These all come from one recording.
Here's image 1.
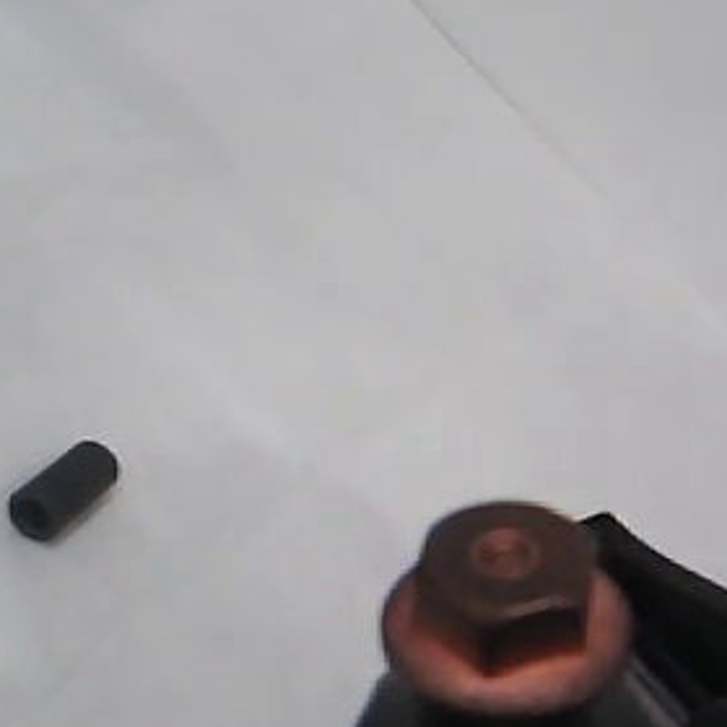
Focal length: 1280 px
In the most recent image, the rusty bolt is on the right.
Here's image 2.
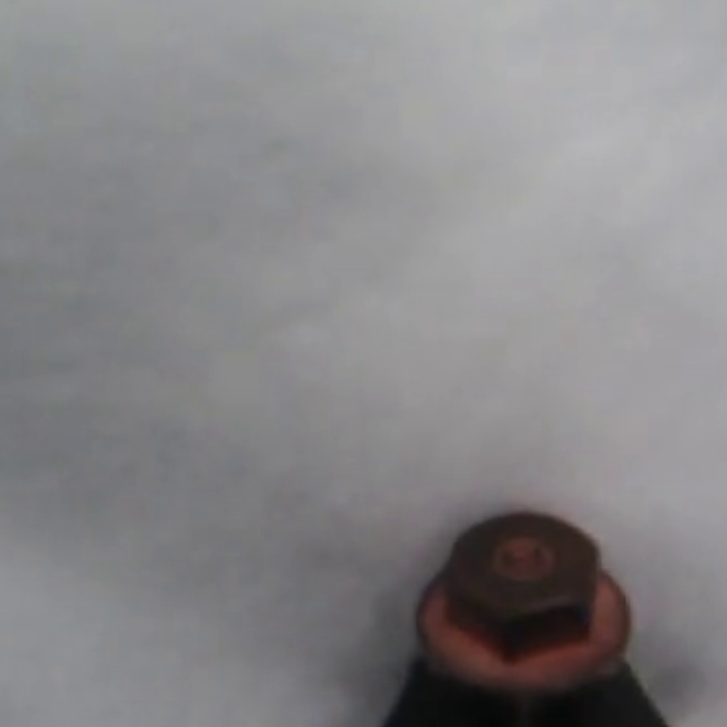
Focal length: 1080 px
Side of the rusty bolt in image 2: right.
